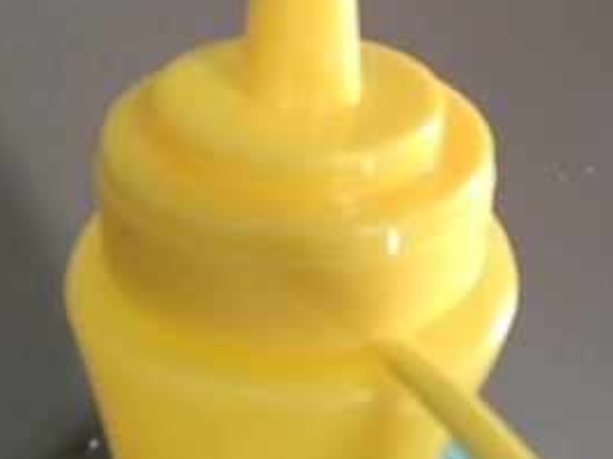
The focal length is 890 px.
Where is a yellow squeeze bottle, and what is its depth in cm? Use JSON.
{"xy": [297, 180], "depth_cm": 7.2}
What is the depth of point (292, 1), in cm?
7.4
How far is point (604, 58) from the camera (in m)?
0.345
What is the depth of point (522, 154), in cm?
33.6
